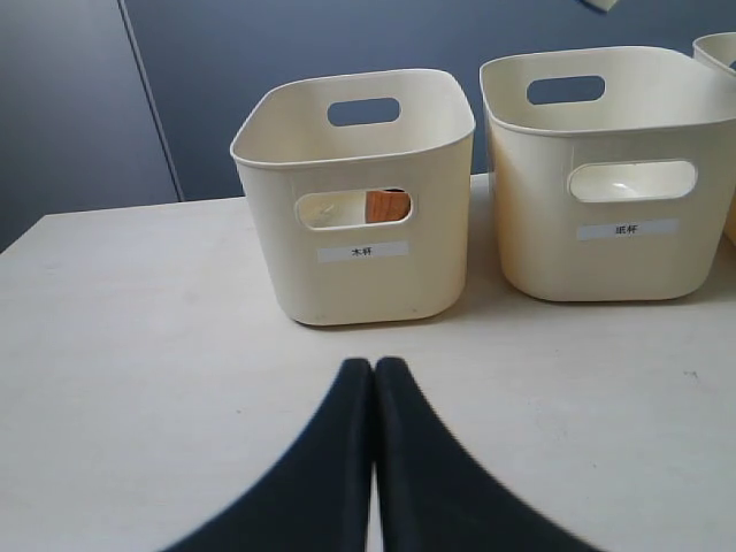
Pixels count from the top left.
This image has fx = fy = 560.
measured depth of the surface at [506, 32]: 0.961 meters.
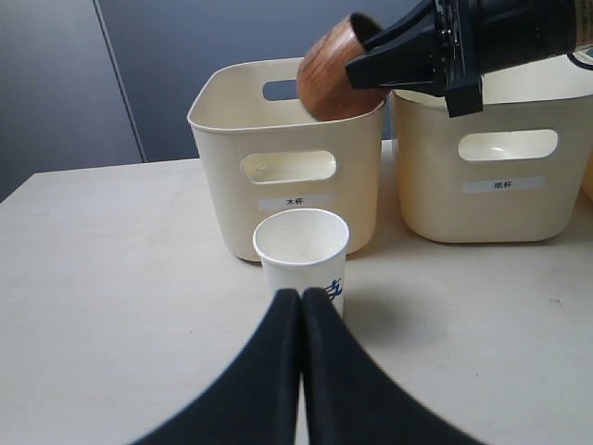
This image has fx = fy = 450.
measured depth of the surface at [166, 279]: 0.472 meters.
